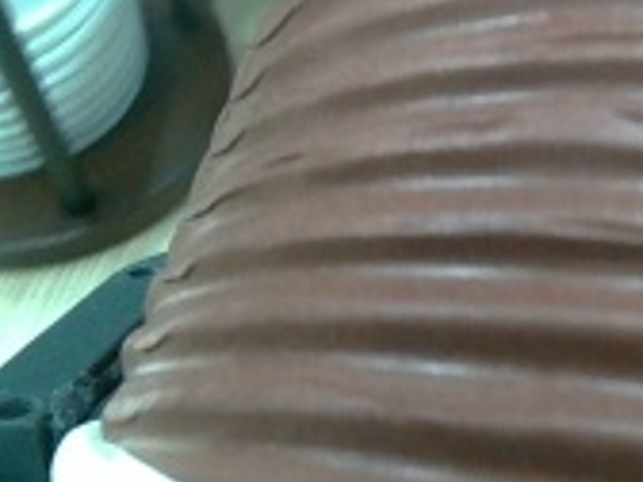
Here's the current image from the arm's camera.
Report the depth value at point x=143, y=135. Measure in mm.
233mm
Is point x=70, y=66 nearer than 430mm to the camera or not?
Yes
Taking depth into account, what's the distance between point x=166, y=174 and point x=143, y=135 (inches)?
0.5in
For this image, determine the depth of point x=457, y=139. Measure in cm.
5.7cm
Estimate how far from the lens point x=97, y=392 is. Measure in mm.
82mm
